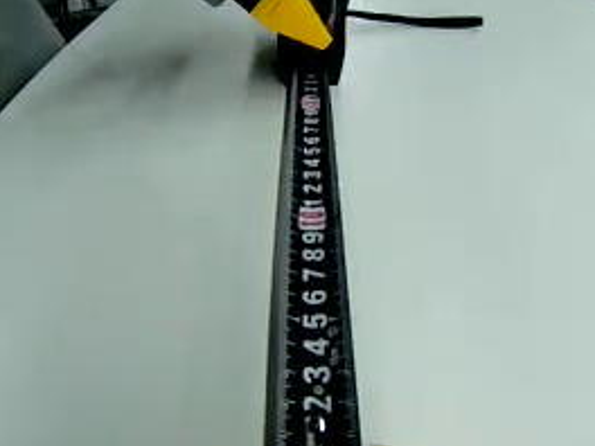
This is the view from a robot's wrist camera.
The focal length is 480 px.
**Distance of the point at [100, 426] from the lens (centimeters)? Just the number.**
13.8

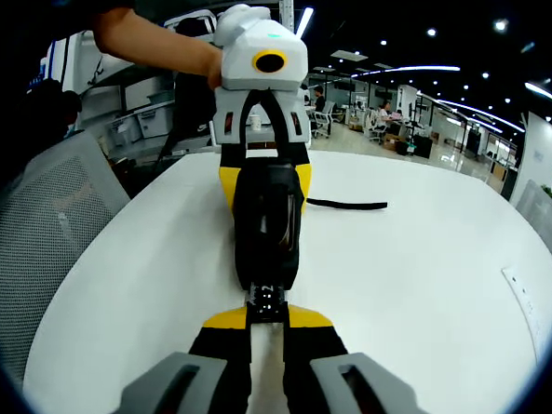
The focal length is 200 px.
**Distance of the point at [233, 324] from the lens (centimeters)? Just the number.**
8.1

